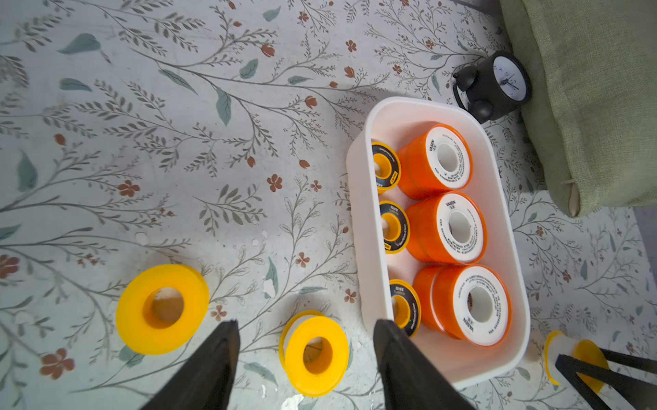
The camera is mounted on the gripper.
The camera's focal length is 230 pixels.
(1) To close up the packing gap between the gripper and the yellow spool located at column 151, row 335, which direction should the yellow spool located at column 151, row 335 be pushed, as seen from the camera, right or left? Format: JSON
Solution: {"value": "right"}
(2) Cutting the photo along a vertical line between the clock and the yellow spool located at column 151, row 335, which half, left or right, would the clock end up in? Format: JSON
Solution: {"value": "right"}
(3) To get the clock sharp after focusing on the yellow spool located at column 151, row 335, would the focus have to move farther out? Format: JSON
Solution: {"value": "yes"}
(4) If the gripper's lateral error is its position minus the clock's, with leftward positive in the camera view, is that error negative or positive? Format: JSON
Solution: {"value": "positive"}
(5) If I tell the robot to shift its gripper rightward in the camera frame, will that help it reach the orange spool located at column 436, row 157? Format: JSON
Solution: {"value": "yes"}
